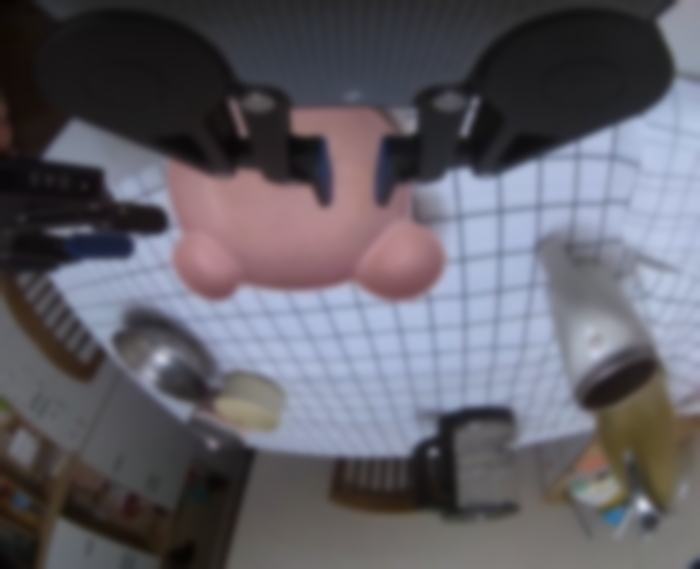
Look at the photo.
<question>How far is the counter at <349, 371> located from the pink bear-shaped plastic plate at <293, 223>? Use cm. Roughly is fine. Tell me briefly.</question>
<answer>My estimate is 26 centimeters.</answer>
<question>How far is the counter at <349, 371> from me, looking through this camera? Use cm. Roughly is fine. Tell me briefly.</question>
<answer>About 45 centimeters.</answer>
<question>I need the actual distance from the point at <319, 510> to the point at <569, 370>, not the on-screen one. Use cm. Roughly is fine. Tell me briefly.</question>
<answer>Somewhere around 130 centimeters.</answer>
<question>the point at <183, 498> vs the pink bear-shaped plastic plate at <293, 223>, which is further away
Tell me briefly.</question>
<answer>The point at <183, 498> is more distant.</answer>
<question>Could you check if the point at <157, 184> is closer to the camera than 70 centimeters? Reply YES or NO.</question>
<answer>YES</answer>
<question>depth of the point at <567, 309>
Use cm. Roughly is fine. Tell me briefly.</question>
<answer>Maybe 22 centimeters.</answer>
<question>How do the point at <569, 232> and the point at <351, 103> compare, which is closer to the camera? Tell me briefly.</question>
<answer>The point at <351, 103> is nearer the lens.</answer>
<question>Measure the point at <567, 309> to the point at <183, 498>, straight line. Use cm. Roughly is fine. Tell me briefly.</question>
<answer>Just about 332 centimeters.</answer>
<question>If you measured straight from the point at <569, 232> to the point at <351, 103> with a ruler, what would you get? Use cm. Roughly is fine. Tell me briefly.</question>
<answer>My estimate is 30 centimeters.</answer>
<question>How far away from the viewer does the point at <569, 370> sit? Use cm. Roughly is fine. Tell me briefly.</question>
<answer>23 centimeters.</answer>
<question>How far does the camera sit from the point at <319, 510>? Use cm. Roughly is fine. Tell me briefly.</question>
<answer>About 111 centimeters.</answer>
